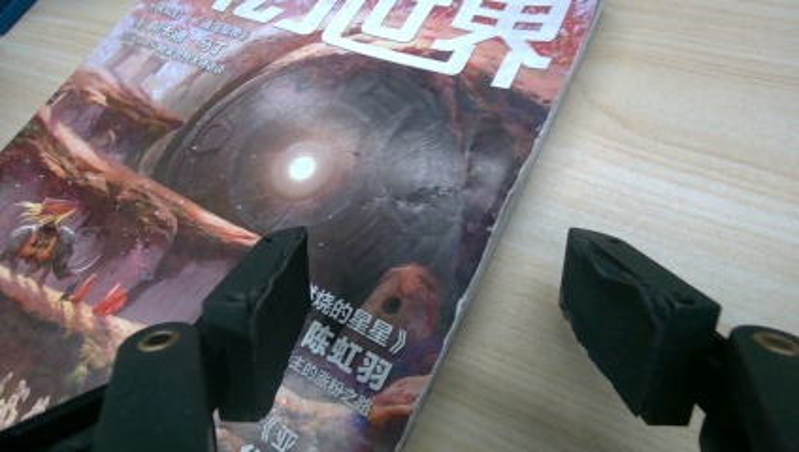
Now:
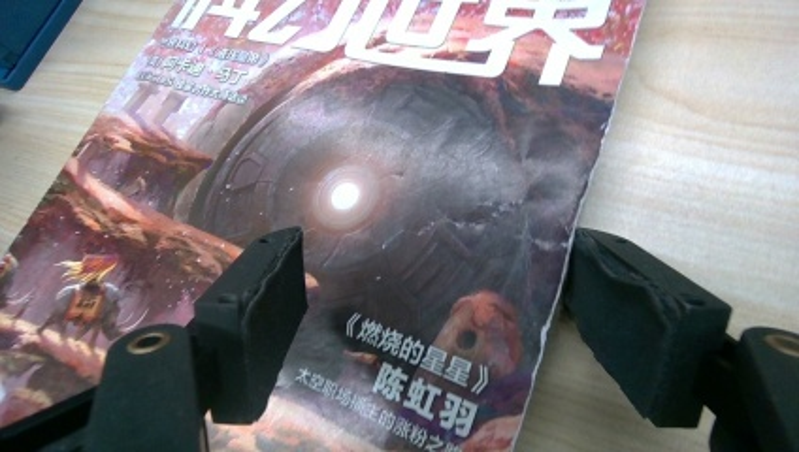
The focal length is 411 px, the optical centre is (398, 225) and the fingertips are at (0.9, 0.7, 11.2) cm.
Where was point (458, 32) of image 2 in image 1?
[427, 31]
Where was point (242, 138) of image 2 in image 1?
[214, 105]
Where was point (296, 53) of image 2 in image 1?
[277, 33]
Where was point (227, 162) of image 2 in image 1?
[196, 126]
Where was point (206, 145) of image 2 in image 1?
[179, 108]
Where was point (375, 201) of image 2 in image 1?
[328, 175]
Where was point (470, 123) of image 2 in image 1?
[424, 114]
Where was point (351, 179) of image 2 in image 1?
[310, 153]
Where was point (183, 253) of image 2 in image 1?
[143, 205]
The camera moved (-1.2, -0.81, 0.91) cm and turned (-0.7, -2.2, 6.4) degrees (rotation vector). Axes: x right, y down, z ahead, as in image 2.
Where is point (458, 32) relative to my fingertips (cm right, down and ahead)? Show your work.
Match in image 1: (427, 31)
Lens distortion: small
Corrected for the turn = (427, 31) rotated by (0.7, 2.2, -6.4) degrees = (421, 21)
Disparity in x = 421 - 458 = -37 px
Pixels from centre = 421 - 398 = 23 px
Depth = (focal length * move right - pixels from centre * move ahead) / disparity = (411 * (-1.2) - 23 * 0.91) / (-37) = (-493.2 - 20.93) / (-37) = -514.13 / (-37) = 13.9 cm
Right of the camera = (x - centre x) * depth / focal length = (458 - 398) * 13.9 / 411 = 2.0 cm
Down from the camera = (y - centre y) * depth / focal length = (32 - 225) * 13.9 / 411 = -6.5 cm
From the fingertips = (right, down, depth) - fingertips = (2.0, -6.5, 13.9) - (0.9, 0.7, 11.2) = (1.1, -7.2, 2.7) cm
Would closing now pinch that exact spot? no
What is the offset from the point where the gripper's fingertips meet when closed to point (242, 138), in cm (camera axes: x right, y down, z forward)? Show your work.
Match in image 1: (214, 105)
Lens distortion: small
Corrected for the turn = (214, 105) rotated by (0.7, 2.2, -6.4) degrees = (220, 122)
Disparity in x = 220 - 242 = -22 px
Pixels from centre = 220 - 398 = -178 px
Depth = (focal length * move right - pixels from centre * move ahead) / disparity = (411 * (-1.2) - (-178) * 0.91) / (-22) = (-493.2 - (-161.98)) / (-22) = -331.22 / (-22) = 15.1 cm
Right of the camera = (x - centre x) * depth / focal length = (242 - 398) * 15.1 / 411 = -5.7 cm
Down from the camera = (y - centre y) * depth / focal length = (138 - 225) * 15.1 / 411 = -3.2 cm
From the fingertips = (right, down, depth) - fingertips = (-5.7, -3.2, 15.1) - (0.9, 0.7, 11.2) = (-6.6, -3.9, 3.9) cm
Would closing now pinch that exact spot? no
